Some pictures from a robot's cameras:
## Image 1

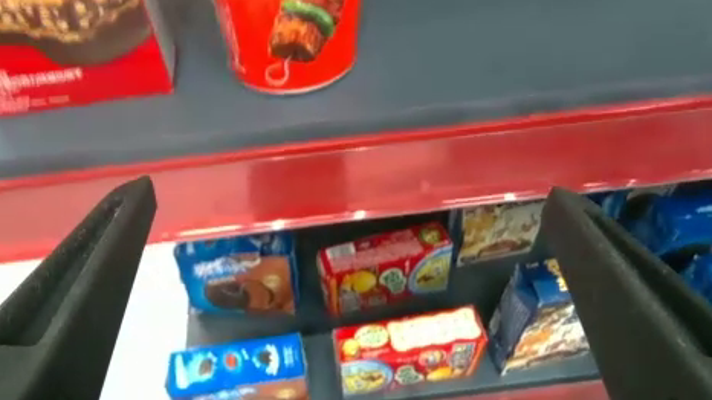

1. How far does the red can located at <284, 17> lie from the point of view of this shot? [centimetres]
22.0
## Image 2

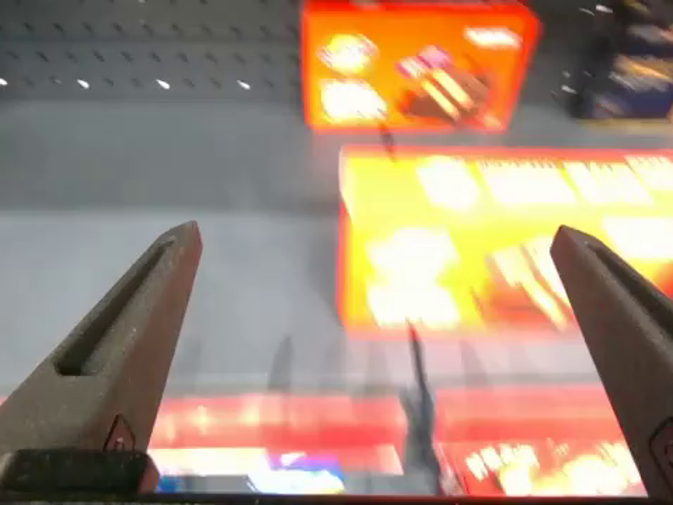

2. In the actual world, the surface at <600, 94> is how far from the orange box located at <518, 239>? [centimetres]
27.7
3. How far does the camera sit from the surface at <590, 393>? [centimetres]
26.4
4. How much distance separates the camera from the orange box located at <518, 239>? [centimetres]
23.6
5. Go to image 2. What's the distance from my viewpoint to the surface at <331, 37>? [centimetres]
36.8
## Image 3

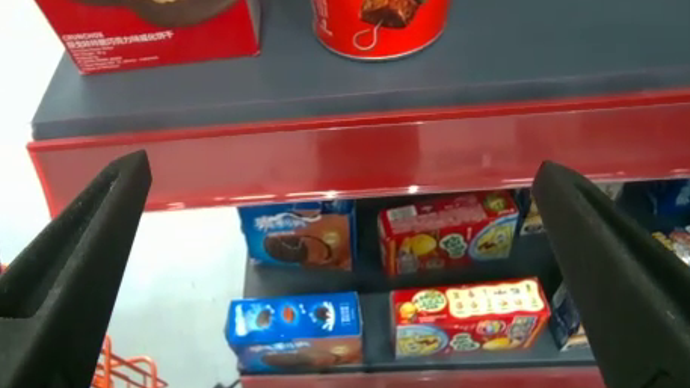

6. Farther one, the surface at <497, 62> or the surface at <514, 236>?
surface at <514, 236>
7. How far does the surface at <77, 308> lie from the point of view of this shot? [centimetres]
8.4
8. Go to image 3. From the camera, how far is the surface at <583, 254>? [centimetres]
10.8
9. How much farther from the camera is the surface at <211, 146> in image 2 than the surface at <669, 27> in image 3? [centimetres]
16.6
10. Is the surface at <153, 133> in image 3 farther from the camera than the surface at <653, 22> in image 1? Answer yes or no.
no
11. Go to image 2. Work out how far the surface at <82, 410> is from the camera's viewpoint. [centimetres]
7.0
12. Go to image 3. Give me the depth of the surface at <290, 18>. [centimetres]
26.3
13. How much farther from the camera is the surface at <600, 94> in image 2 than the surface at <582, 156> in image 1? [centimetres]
16.7
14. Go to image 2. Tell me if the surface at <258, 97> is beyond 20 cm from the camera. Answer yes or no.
yes
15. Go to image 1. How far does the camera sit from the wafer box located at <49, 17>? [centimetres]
20.7
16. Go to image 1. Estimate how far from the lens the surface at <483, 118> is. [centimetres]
24.1
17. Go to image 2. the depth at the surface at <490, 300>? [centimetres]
27.2
